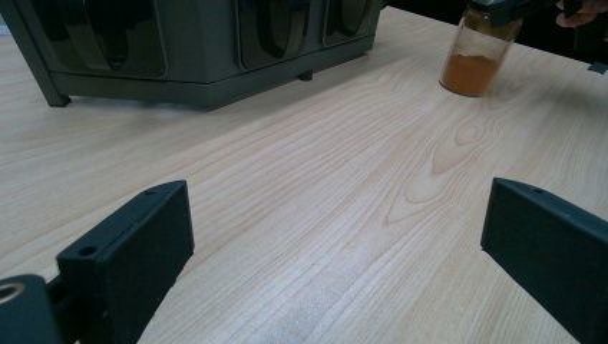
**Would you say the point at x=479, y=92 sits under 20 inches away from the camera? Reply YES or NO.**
YES

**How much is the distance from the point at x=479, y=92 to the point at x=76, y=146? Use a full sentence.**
Measured in 3D, the distance from the point at x=479, y=92 to the point at x=76, y=146 is 15.5 inches.

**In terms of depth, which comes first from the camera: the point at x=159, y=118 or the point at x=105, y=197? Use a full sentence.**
In the depth comparison of the point at x=159, y=118 and the point at x=105, y=197, the closer one is the point at x=105, y=197.

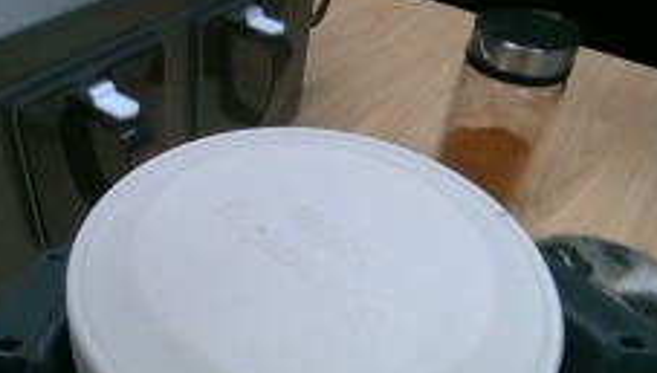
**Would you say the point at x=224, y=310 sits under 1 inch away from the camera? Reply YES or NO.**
NO

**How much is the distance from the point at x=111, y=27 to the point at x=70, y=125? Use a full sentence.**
Measured in 3D, the distance from the point at x=111, y=27 to the point at x=70, y=125 is 1.7 inches.

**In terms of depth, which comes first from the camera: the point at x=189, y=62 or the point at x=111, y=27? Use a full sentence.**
In the depth comparison of the point at x=189, y=62 and the point at x=111, y=27, the closer one is the point at x=111, y=27.

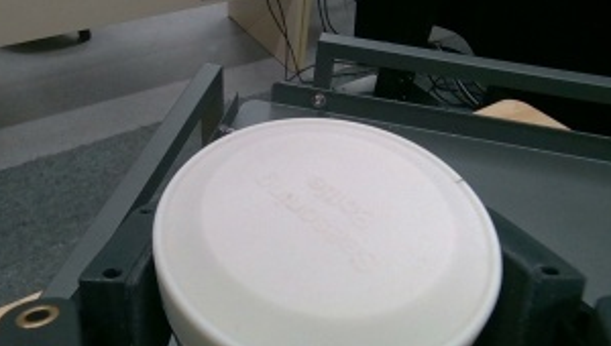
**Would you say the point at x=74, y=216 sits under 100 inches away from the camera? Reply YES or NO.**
YES

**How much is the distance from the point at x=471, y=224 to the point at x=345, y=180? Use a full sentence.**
Measured in 3D, the distance from the point at x=471, y=224 to the point at x=345, y=180 is 0.9 inches.

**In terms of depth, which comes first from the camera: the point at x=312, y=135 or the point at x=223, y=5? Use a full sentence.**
In the depth comparison of the point at x=312, y=135 and the point at x=223, y=5, the closer one is the point at x=312, y=135.

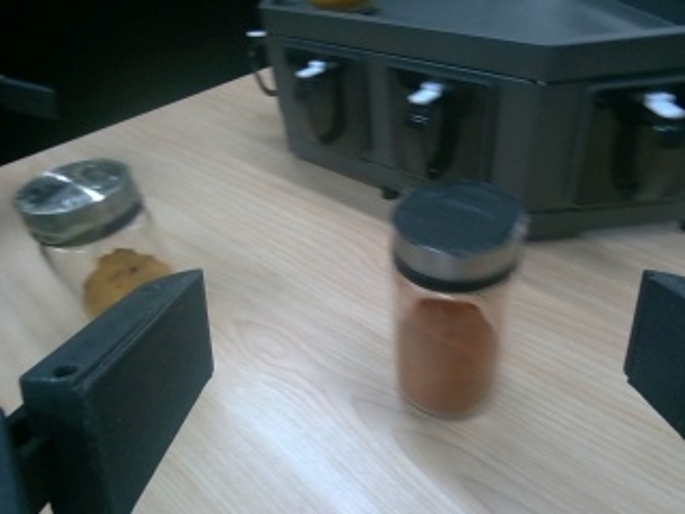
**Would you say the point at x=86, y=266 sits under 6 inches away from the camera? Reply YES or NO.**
NO

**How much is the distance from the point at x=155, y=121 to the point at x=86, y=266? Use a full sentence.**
Measured in 3D, the distance from the point at x=155, y=121 to the point at x=86, y=266 is 16.2 inches.

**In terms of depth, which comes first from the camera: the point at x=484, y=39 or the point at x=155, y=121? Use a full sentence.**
In the depth comparison of the point at x=484, y=39 and the point at x=155, y=121, the closer one is the point at x=484, y=39.

